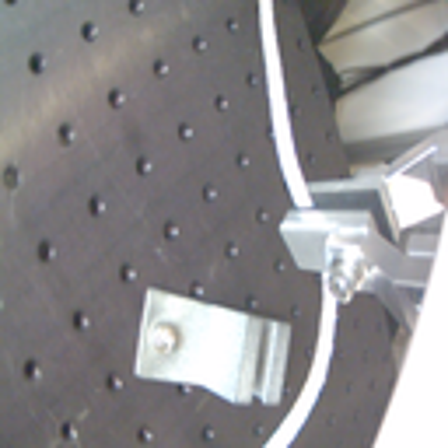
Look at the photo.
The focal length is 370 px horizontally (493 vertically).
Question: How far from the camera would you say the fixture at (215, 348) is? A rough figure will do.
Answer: The camera's distance to the fixture at (215, 348) comes out to 6 inches.

